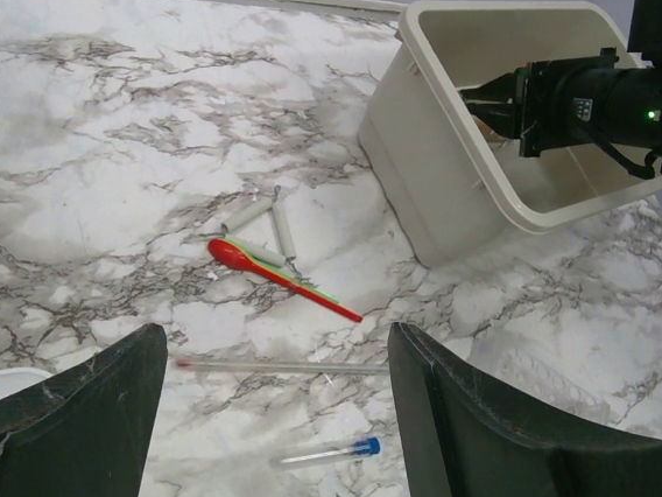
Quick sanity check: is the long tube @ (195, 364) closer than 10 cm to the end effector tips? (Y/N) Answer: N
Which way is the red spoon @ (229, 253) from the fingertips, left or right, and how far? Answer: 5.3 cm to the left
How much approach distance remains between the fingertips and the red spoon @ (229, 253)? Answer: 19.5 cm
